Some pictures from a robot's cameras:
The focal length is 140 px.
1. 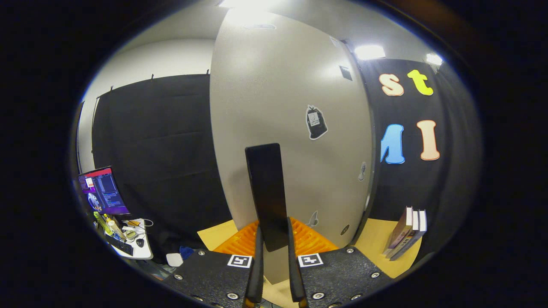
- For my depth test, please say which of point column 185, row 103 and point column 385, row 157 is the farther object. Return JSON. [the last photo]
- {"estimate": "point column 185, row 103"}
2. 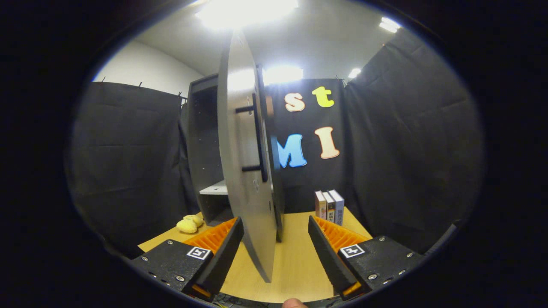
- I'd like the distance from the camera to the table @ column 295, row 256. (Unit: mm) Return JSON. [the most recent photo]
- {"estimate_mm": 432}
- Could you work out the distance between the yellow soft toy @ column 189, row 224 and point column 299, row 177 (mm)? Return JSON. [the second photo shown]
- {"estimate_mm": 895}
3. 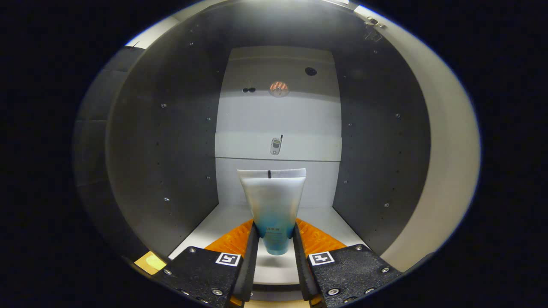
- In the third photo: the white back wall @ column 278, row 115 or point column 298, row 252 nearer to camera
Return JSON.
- {"estimate": "point column 298, row 252"}
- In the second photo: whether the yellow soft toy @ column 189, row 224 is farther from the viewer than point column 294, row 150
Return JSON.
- {"estimate": false}
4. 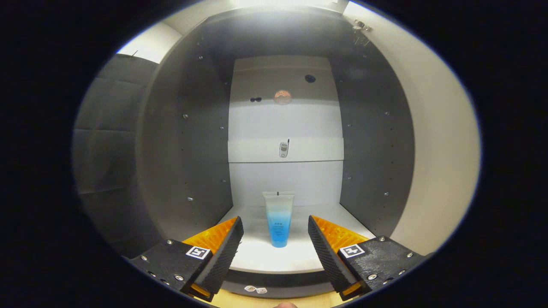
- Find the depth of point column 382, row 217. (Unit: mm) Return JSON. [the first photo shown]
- {"estimate_mm": 752}
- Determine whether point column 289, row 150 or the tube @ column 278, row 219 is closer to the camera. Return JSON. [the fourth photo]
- {"estimate": "tube @ column 278, row 219"}
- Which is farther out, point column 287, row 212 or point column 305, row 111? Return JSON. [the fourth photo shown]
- {"estimate": "point column 305, row 111"}
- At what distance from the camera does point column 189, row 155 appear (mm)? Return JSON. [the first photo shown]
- {"estimate_mm": 1026}
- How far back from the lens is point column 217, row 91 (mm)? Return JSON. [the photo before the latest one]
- {"estimate_mm": 307}
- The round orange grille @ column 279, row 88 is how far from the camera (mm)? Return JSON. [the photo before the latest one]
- {"estimate_mm": 328}
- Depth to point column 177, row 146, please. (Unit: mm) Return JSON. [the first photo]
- {"estimate_mm": 966}
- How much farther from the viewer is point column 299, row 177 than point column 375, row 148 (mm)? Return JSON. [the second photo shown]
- {"estimate_mm": 286}
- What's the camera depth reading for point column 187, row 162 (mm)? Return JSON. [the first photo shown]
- {"estimate_mm": 1015}
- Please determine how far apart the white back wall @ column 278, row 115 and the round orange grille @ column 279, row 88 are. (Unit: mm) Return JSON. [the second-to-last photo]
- {"estimate_mm": 92}
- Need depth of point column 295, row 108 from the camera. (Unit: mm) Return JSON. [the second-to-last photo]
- {"estimate_mm": 333}
